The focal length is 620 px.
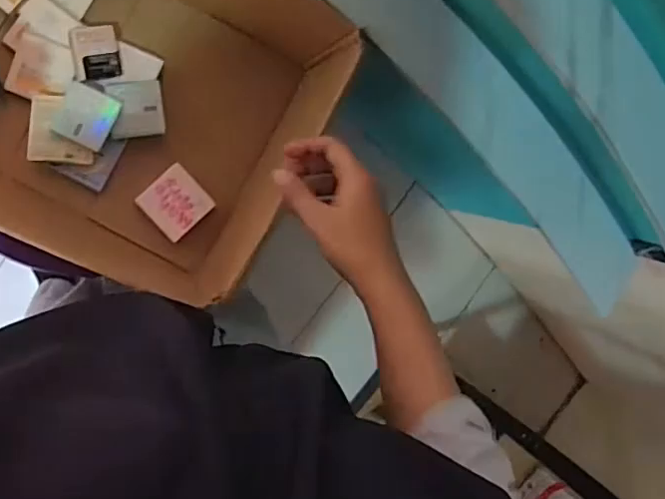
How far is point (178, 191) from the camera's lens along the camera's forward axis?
0.729 metres

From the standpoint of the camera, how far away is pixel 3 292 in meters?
1.114

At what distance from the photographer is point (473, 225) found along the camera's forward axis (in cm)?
145.9

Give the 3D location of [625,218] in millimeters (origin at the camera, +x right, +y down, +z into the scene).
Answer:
(420, -57, 793)

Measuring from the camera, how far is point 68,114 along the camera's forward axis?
655 millimetres

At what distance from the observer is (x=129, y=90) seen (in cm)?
68.6

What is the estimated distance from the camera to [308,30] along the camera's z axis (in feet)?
2.223

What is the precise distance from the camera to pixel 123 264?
732 millimetres

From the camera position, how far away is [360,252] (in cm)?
44.1

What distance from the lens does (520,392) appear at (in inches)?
62.24
